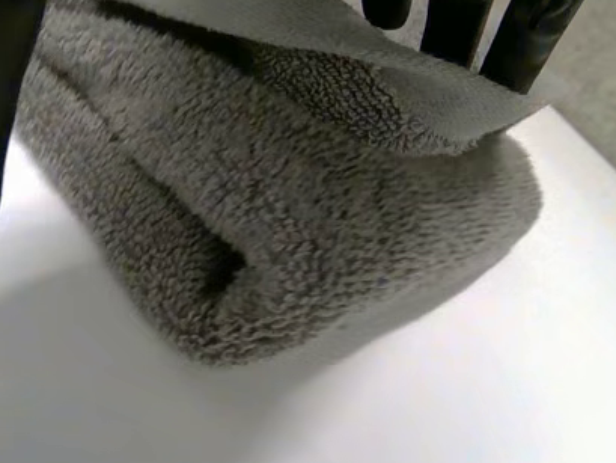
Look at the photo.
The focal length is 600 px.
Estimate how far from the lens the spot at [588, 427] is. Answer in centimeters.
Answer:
25.0 centimeters.
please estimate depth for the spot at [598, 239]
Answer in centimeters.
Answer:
42.3 centimeters.
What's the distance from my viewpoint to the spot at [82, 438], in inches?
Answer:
5.1 inches.
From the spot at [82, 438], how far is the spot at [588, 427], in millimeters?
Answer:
208 millimeters.
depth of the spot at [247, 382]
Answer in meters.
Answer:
0.164 meters.
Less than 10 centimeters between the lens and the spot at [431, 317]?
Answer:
No.
